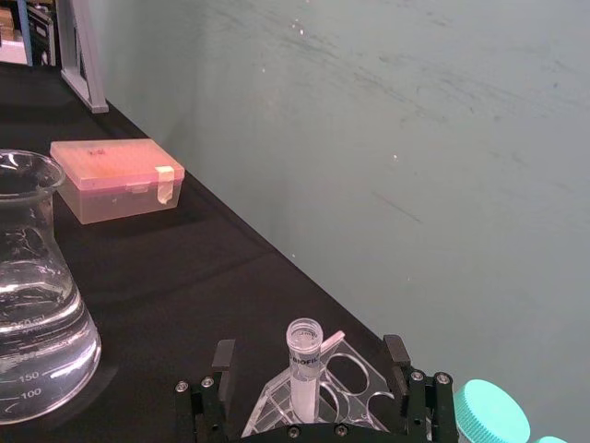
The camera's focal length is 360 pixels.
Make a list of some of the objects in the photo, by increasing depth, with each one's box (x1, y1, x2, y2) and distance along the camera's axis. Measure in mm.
- turquoise cap: [454, 379, 530, 443]; 174 mm
- clear plastic tube: [287, 318, 323, 423]; 184 mm
- glass flask: [0, 150, 100, 425]; 209 mm
- pink pipette tip box: [51, 138, 184, 224]; 365 mm

